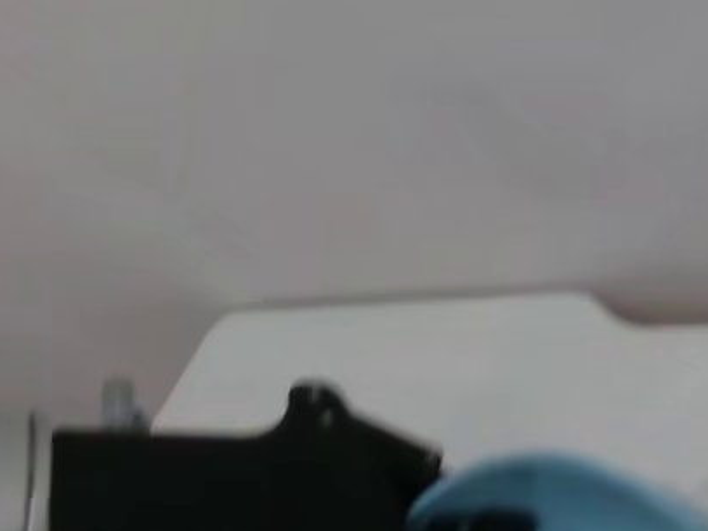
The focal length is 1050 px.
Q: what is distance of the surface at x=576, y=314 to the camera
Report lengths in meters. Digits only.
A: 0.553
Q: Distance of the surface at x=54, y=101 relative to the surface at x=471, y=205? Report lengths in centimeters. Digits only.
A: 25.5
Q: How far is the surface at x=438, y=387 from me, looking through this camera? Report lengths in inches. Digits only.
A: 23.5
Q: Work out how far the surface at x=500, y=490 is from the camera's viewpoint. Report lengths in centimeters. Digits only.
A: 30.6
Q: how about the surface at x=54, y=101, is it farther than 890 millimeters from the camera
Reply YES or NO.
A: NO
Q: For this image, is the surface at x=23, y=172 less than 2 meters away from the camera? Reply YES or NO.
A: YES
